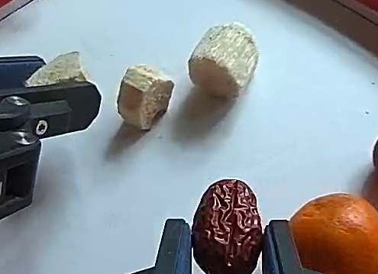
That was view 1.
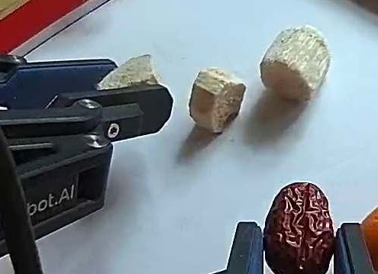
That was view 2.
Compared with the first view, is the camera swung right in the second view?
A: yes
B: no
B
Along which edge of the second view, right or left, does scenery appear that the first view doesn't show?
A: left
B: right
A
